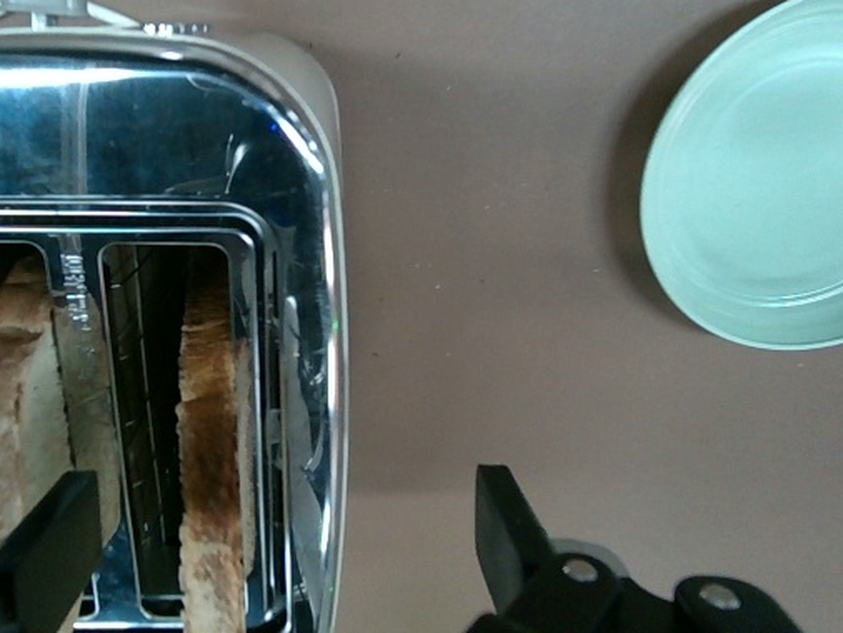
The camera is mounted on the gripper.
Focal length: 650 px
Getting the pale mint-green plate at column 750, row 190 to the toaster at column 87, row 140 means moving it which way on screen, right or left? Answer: left
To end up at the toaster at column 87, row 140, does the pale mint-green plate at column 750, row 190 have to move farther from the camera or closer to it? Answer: closer
